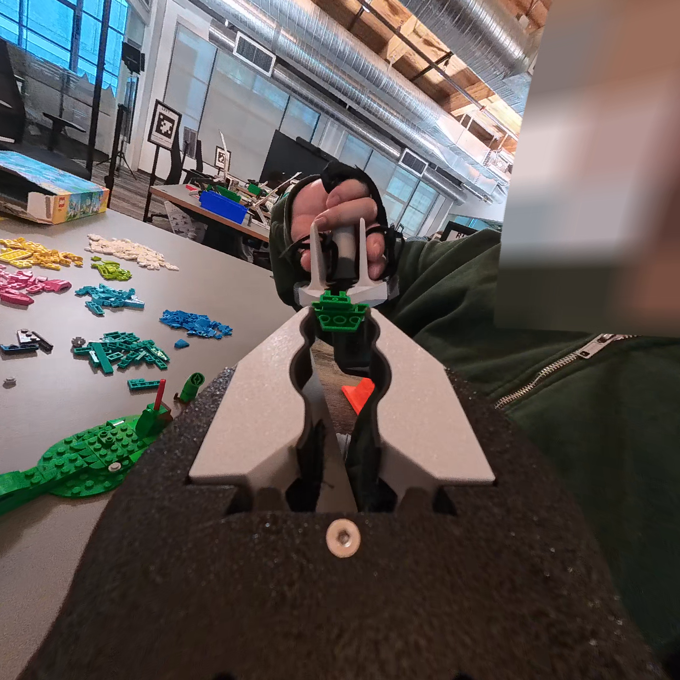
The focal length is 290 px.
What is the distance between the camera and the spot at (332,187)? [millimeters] Roughly 235 millimeters
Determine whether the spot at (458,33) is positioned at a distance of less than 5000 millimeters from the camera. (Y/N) Y
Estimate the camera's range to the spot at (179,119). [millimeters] Roughly 2392 millimeters
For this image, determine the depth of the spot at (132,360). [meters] Roughly 0.349 meters
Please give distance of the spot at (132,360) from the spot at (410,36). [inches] Roughly 204.5 inches
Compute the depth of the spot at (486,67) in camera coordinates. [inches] Roughly 99.0 inches
